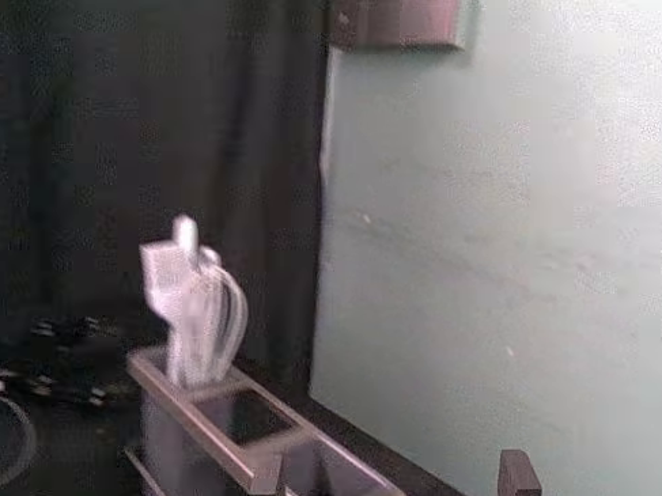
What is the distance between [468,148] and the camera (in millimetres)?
824

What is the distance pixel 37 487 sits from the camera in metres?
0.48

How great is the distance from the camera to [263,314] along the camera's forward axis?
43.19 inches

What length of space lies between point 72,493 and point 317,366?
688 millimetres

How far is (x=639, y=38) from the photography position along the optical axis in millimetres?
638

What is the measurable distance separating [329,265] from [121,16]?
551mm

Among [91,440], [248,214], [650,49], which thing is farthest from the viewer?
[248,214]

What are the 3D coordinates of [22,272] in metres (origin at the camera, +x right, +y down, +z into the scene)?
(-0.479, 0.039, 0.847)

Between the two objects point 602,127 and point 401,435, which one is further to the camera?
point 401,435

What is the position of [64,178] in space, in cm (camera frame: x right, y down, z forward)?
(-41.5, -10.7, 85.6)

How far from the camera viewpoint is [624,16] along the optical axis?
64.8cm

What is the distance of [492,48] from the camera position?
2.553ft

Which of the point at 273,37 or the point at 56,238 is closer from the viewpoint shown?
the point at 56,238

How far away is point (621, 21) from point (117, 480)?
76.4 centimetres

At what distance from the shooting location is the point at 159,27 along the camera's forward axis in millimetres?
866

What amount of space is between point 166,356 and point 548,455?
622 millimetres

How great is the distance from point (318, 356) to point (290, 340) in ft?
0.26

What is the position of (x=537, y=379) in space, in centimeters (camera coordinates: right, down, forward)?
(30.9, 19.7, 77.6)

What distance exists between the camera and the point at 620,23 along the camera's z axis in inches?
25.71

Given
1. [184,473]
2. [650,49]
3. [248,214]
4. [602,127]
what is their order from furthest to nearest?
1. [248,214]
2. [602,127]
3. [650,49]
4. [184,473]

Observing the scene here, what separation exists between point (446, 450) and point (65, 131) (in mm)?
808

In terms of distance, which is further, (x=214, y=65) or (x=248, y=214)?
(x=248, y=214)

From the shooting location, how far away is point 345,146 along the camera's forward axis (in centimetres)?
100.7
